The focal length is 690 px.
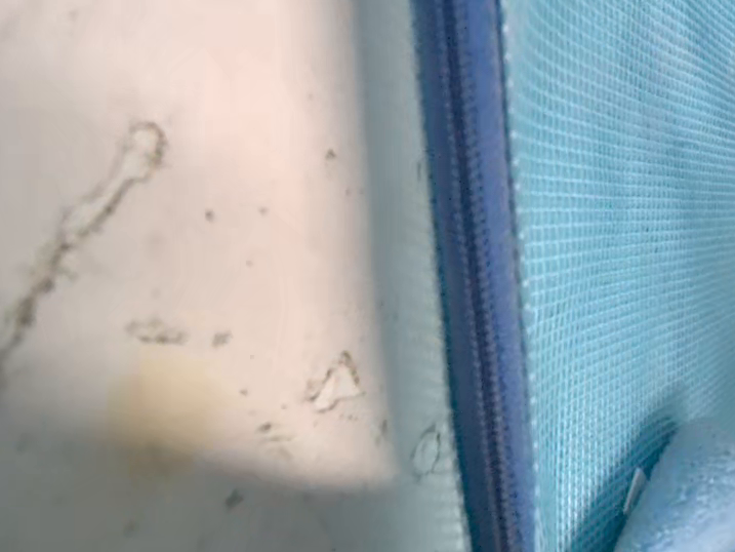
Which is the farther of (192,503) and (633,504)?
(633,504)

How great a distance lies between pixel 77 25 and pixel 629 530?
0.386ft

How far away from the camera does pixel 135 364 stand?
0.077 metres

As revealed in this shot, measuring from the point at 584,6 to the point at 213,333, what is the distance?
0.079 meters

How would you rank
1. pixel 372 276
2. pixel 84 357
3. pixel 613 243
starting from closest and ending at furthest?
pixel 84 357
pixel 372 276
pixel 613 243

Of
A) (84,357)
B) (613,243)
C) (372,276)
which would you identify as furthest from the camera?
(613,243)

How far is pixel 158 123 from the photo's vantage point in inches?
3.07

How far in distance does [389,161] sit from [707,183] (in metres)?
0.122

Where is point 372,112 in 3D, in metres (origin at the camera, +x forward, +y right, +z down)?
(0.097, 0.002, -0.020)

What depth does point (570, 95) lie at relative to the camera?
0.112m

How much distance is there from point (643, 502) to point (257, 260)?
9.4cm

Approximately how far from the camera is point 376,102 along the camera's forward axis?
97mm

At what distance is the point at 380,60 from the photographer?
97 millimetres

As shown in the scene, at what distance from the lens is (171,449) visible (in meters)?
0.080

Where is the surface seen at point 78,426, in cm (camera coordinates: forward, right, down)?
(7.3, -2.7, 1.4)

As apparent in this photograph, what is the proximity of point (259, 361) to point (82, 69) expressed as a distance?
0.112 ft

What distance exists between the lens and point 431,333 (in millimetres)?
109

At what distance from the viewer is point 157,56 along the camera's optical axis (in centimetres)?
7.8

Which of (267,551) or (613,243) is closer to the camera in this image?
(267,551)

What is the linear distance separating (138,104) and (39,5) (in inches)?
0.43

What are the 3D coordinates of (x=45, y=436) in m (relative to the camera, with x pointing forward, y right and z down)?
(0.072, -0.029, 0.014)

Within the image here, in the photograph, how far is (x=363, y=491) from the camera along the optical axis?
0.100m

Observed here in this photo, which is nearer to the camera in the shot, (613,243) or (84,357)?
(84,357)
